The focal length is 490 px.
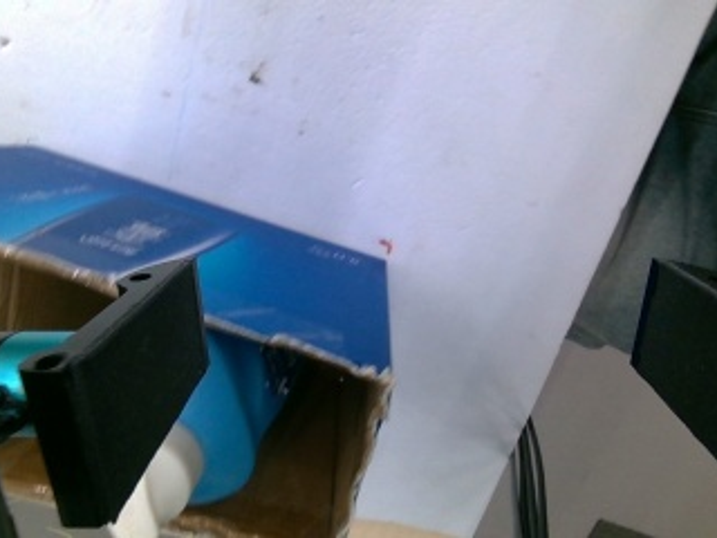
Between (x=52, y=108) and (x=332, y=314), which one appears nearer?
(x=332, y=314)

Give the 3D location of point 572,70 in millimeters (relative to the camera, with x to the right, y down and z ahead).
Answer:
(134, -124, 299)

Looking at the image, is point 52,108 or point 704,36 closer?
point 52,108

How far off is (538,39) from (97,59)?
0.273 metres

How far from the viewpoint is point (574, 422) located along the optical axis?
105.2 centimetres

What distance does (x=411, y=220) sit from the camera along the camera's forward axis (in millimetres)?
326

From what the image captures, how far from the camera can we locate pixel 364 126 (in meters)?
0.311

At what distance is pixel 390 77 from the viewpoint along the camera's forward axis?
0.303 meters

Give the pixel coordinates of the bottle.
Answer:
[240,413]

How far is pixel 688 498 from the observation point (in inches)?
43.78

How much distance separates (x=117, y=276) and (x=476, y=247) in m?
0.229

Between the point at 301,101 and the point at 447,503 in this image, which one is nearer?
the point at 301,101

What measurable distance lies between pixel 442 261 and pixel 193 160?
178mm

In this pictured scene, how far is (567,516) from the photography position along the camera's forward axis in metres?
1.134

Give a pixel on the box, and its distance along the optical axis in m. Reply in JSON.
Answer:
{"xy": [240, 279], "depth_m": 0.217}

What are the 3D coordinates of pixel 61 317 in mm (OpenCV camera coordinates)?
(-138, 22, 230)

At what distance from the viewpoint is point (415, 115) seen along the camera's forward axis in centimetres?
30.8

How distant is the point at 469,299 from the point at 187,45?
0.245 m

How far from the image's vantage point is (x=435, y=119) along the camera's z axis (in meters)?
0.309
